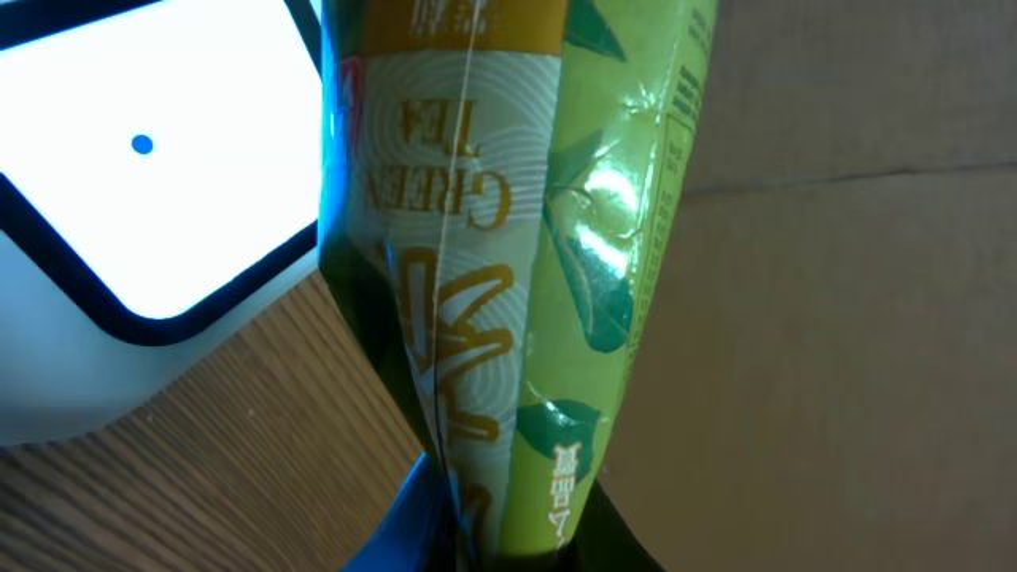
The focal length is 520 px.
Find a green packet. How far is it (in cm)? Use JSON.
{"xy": [514, 104], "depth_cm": 5.8}
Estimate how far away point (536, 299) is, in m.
0.06
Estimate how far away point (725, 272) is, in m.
0.23
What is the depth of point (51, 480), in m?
0.15
